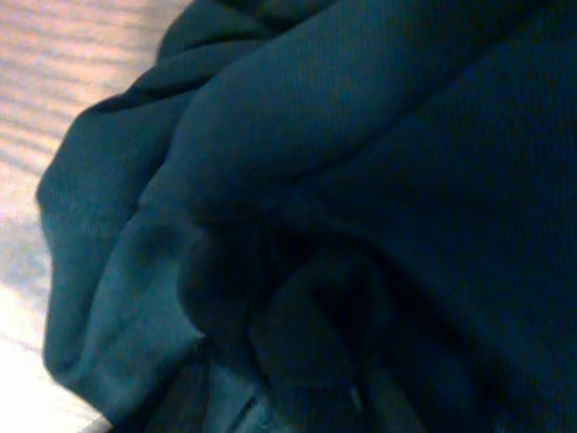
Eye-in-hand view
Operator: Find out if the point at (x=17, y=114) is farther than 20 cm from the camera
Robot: no
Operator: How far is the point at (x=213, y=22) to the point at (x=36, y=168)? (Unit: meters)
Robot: 0.087 m
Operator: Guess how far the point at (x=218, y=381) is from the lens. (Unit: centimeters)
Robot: 9.1 cm
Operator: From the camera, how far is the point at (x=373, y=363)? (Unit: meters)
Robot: 0.078 m
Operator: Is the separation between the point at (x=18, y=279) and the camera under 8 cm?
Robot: no
